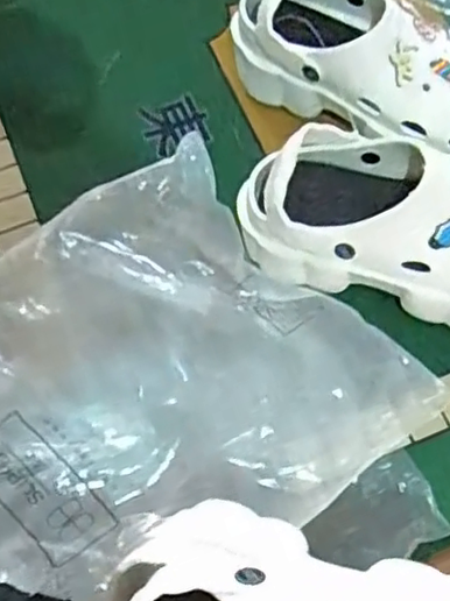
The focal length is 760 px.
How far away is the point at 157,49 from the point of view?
0.730 meters

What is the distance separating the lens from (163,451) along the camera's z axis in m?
0.537

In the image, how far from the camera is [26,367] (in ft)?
1.886

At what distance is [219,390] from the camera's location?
546mm

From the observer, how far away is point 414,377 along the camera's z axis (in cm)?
55.8

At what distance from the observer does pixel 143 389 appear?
556 millimetres

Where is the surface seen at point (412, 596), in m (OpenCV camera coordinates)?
(0.092, 0.146, 0.354)

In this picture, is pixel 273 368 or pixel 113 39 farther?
pixel 113 39

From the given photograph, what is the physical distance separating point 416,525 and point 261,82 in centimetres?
38.8

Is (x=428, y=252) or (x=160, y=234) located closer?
(x=428, y=252)

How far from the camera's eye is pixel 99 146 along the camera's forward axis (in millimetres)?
691

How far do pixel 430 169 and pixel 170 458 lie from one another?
27.3cm

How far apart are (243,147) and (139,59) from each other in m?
0.130

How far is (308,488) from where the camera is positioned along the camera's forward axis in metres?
0.526

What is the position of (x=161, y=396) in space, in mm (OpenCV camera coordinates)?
(-46, 70, 551)

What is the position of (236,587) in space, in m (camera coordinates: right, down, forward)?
(0.005, 0.142, 0.362)

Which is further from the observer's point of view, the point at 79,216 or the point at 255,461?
the point at 79,216

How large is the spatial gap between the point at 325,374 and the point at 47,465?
208mm

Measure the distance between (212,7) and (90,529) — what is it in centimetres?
49.3

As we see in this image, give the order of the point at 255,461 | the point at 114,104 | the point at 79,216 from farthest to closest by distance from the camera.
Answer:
1. the point at 114,104
2. the point at 79,216
3. the point at 255,461

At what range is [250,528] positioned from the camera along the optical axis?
417 millimetres

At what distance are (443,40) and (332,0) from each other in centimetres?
9.8

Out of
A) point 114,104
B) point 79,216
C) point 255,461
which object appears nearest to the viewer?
point 255,461
